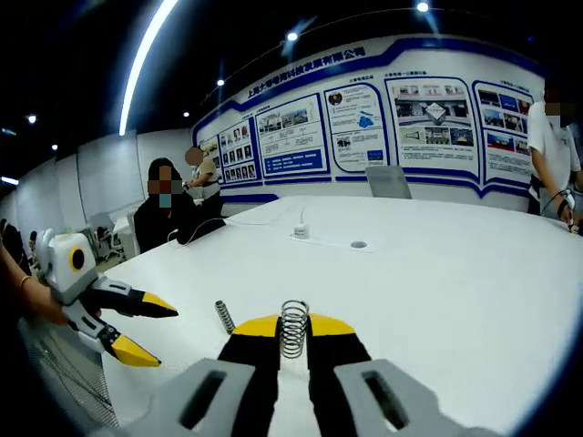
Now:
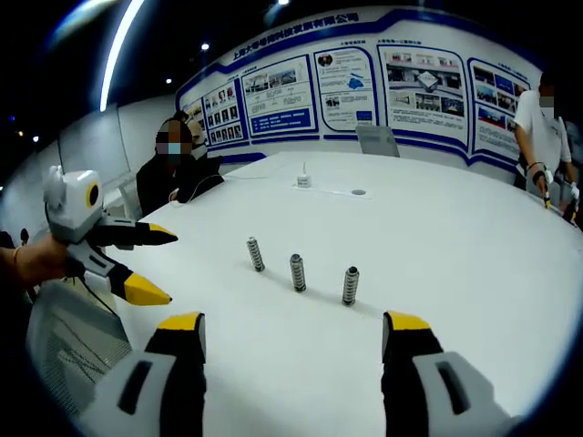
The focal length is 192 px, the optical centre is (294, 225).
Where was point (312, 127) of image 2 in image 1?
[324, 168]
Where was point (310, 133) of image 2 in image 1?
[322, 175]
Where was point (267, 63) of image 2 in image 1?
[280, 102]
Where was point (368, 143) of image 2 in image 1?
[378, 184]
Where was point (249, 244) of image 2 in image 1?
[217, 306]
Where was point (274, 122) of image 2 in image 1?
[287, 163]
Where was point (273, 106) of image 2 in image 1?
[286, 147]
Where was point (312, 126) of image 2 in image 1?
[324, 167]
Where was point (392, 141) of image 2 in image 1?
[402, 180]
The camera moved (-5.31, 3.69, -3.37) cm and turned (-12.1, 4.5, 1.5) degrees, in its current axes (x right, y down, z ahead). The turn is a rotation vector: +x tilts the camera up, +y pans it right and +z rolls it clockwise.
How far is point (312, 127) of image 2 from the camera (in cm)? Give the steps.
Match in image 1: (324, 168)
Lens distortion: too large to triangulate
Depth by eye ~ 219.8 cm
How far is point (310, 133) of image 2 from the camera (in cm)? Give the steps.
Match in image 1: (322, 175)
Lens distortion: too large to triangulate
Depth by eye ~ 226.8 cm
